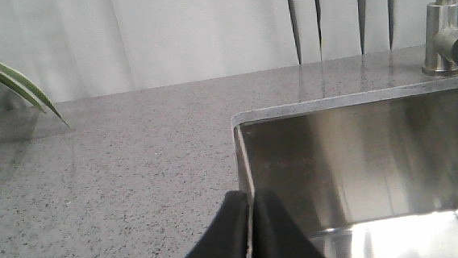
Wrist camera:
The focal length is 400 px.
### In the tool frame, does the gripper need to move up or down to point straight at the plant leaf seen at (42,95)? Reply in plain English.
Shift down.

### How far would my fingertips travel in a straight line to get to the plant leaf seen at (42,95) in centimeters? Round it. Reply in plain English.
Something like 45 cm.

